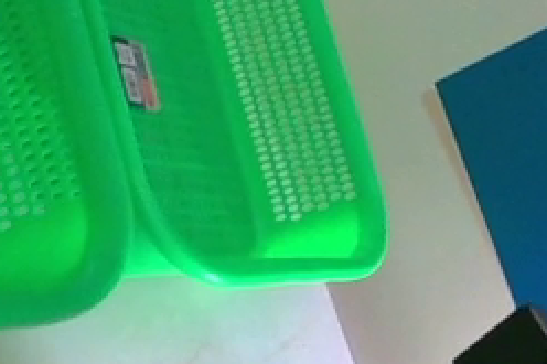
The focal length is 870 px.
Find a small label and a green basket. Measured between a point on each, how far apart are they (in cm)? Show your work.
Small label: at (146, 102), depth ≈ 62.0 cm
Green basket: at (254, 186), depth ≈ 68.9 cm
Gap in the image plane ≈ 8.7 cm
Depth gap = 68.9 - 62.0 = 6.9 cm
Total distance = √(gap in the image plane² + depth gap²) = √(8.7² + 6.9²) = 11.1 cm
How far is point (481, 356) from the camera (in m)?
0.20
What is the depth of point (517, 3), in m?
0.73
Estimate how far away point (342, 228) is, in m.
0.66
